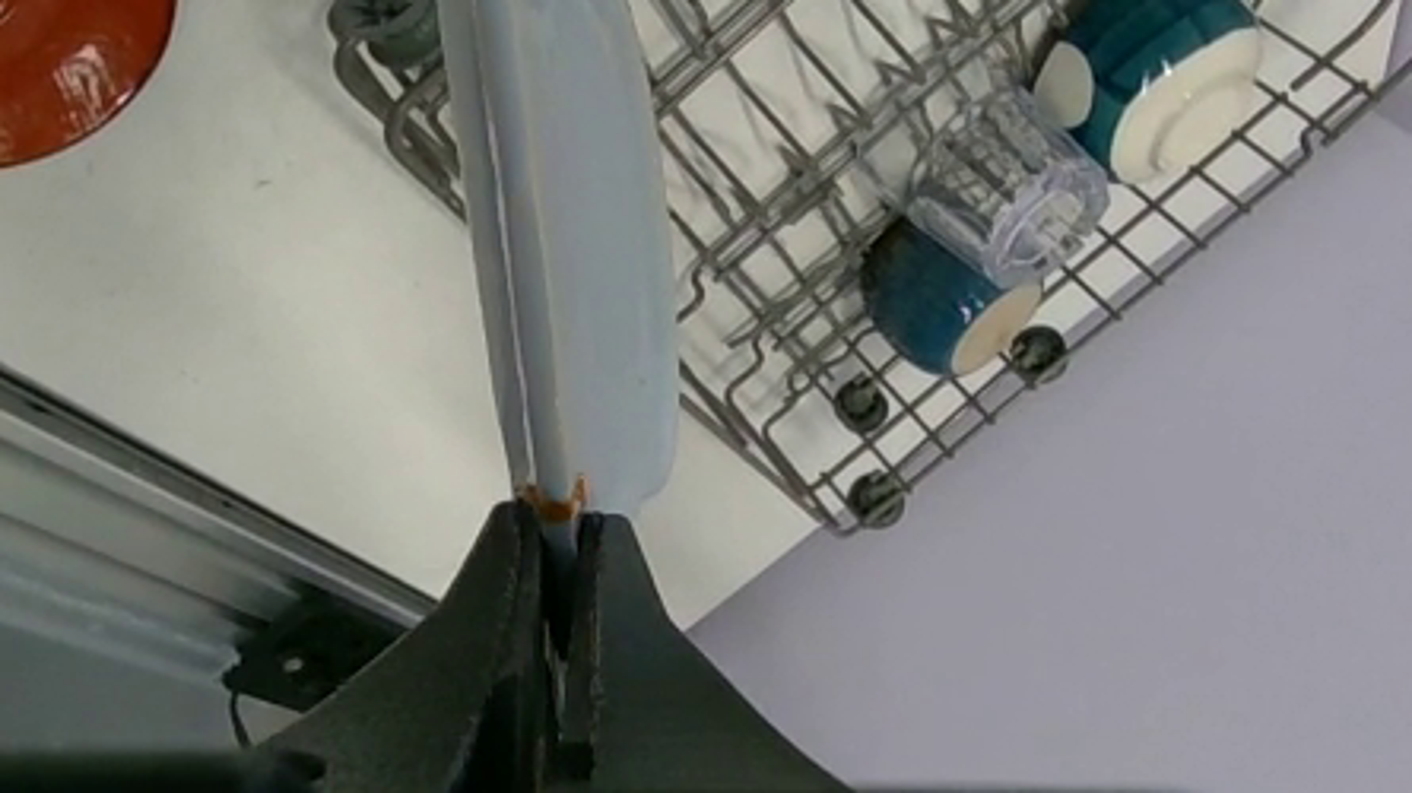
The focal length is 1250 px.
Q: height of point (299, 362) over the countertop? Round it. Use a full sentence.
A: Relative to the countertop, the height of point (299, 362) is 0 inches.
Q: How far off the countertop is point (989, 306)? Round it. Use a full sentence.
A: Relative to the countertop, the height of point (989, 306) is 3 inches.
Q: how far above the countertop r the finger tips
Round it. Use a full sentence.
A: To bring its tips level with the countertop, the hand must descend 11 inches.
